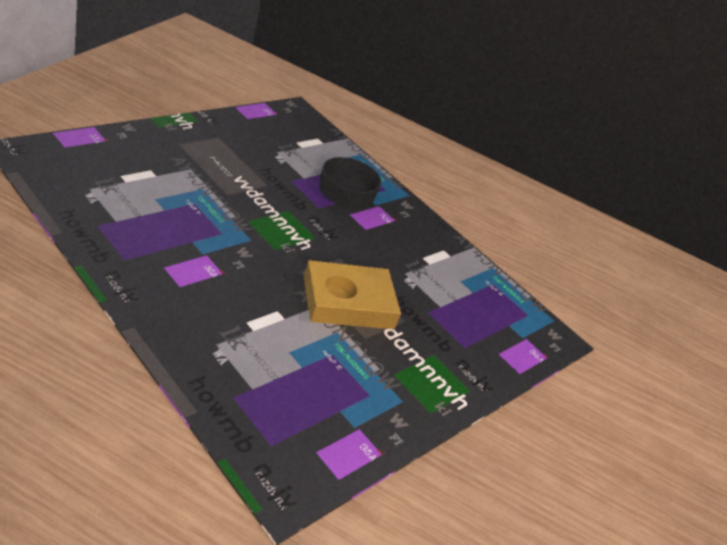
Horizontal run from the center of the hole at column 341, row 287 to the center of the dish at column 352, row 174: 14.7 centimeters
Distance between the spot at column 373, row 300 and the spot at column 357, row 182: 17.0 centimeters
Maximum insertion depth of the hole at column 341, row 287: 0.9 centimeters
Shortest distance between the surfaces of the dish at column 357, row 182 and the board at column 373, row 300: 9.2 centimeters
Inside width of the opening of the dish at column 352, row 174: 5.0 centimeters
